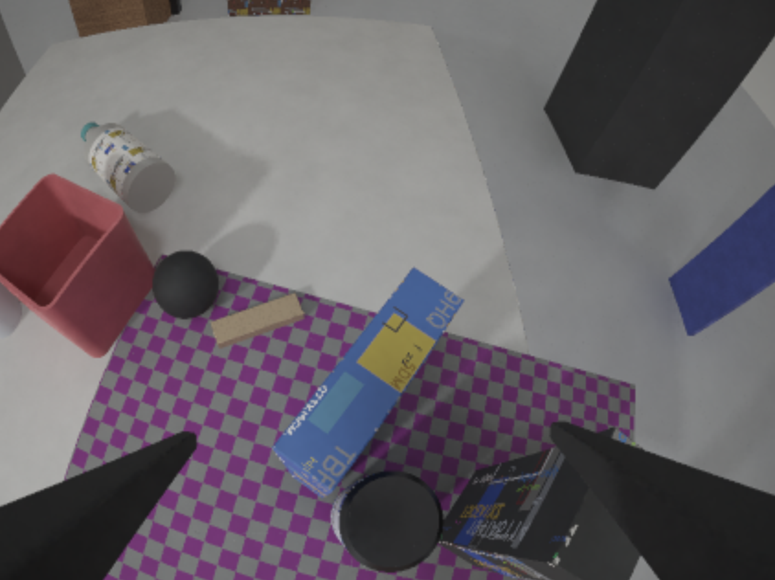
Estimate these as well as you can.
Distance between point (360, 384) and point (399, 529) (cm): 11.4
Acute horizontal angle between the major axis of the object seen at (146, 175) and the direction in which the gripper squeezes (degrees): 41
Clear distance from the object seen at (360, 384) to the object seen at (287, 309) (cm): 8.8
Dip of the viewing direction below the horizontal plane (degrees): 59
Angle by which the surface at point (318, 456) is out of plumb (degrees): 90
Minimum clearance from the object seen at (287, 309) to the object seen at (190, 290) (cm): 1.1
